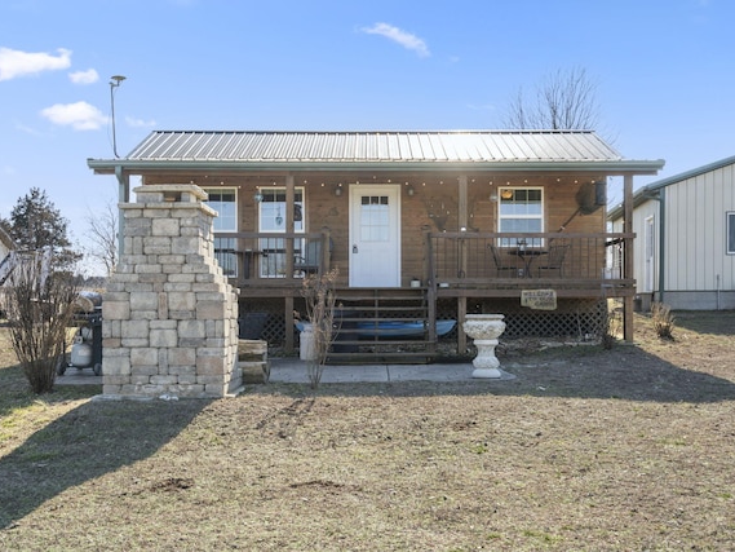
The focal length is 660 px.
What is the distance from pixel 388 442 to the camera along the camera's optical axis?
543 centimetres

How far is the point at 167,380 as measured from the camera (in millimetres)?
7079

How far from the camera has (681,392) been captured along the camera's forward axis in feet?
24.4

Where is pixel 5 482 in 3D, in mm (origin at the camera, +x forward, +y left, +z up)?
(4573, 2501, -1429)

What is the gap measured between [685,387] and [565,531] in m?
4.96

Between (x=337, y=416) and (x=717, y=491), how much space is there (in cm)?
329

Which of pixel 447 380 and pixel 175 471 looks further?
pixel 447 380

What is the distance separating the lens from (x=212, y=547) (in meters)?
3.39

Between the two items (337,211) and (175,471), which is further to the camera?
(337,211)

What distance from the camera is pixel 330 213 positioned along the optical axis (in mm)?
12745

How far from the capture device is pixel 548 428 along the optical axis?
5.80m

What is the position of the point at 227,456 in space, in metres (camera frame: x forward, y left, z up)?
(5.10, 1.07, -1.39)

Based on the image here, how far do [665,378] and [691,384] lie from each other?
16.6 inches

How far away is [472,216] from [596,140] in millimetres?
3144

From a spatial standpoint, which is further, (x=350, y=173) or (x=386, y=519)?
(x=350, y=173)

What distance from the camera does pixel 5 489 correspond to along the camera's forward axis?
4.42 metres

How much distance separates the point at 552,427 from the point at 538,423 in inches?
6.3

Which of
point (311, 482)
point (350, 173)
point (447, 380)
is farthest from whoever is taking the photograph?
point (350, 173)

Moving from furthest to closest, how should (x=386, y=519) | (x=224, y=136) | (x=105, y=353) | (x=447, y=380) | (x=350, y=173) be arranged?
(x=224, y=136) > (x=350, y=173) > (x=447, y=380) > (x=105, y=353) > (x=386, y=519)

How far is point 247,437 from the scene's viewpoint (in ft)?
18.5

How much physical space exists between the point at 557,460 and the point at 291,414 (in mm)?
2617

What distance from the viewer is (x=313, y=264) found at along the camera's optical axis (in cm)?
1219

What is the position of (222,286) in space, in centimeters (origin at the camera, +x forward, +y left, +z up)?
(731, 160, -11)
